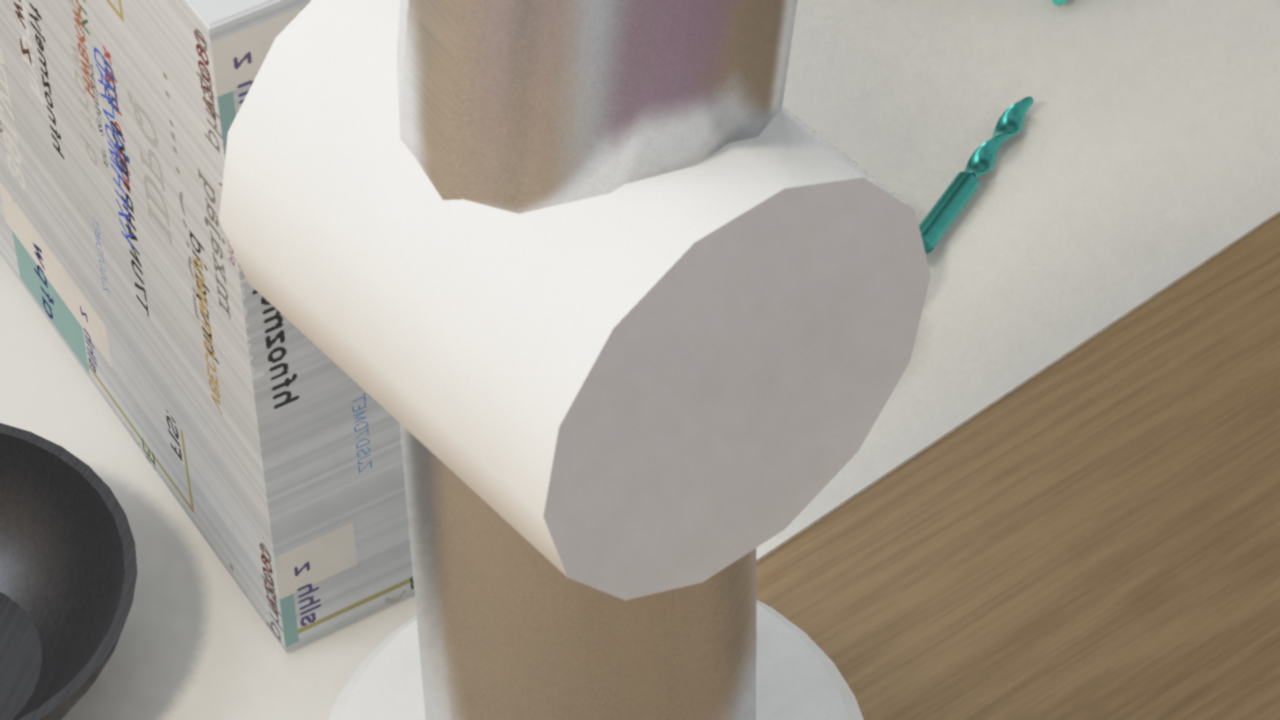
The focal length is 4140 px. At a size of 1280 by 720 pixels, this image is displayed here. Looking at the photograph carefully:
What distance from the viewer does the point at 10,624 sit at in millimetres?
1025

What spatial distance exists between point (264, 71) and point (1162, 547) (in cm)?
31.8

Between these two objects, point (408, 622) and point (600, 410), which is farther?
point (408, 622)

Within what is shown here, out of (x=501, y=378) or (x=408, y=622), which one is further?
(x=408, y=622)

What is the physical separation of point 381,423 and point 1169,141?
10.74 inches

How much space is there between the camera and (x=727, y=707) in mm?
904

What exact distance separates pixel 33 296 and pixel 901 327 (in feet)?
1.151

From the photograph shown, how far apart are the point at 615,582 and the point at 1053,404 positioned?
0.947 ft

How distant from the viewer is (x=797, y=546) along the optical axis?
104.5 cm

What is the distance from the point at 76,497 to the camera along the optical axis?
3.354 ft

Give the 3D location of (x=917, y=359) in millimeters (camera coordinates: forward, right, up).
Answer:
(1089, 73, 0)

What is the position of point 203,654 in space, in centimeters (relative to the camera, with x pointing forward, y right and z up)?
(102.3, -10.8, -7.3)

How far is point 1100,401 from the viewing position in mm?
1078

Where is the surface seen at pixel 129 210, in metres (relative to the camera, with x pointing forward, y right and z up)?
(0.988, -0.122, 0.036)

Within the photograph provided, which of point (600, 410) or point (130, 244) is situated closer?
point (600, 410)

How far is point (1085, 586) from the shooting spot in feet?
3.392

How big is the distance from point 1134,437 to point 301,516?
0.733 feet

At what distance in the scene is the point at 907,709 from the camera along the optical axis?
1.008m

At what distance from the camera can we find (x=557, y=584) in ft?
2.796

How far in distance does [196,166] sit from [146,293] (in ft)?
0.287

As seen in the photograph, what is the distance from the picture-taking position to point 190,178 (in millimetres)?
931
